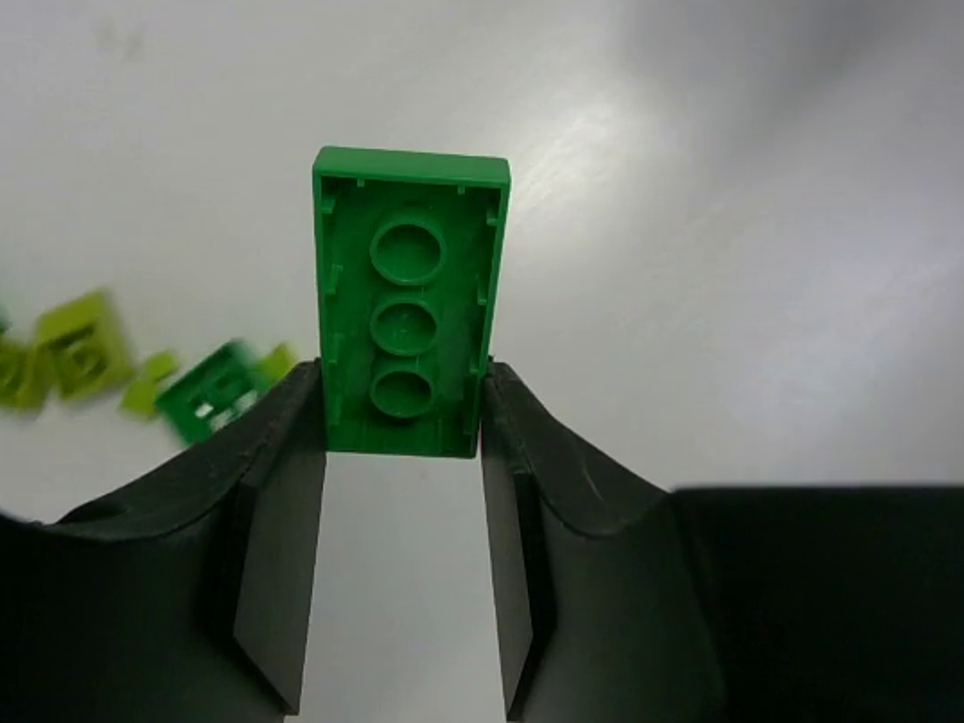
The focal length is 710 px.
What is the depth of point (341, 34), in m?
0.35
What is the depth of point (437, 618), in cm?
33.8
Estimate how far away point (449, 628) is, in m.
0.34
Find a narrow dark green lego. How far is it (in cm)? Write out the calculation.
Pixel: (406, 221)
Opposite edges: (320, 297), (492, 308)
Size in pixels = sqrt((492 - 320)^2 + (308 - 297)^2) = 172 px
Actual size ≈ 3.1 cm
Depth = focal length * actual size / size in pixels = 710 * 3.1 / 172 = 12.8 cm
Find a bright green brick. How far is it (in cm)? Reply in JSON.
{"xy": [4, 372], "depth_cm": 33.6}
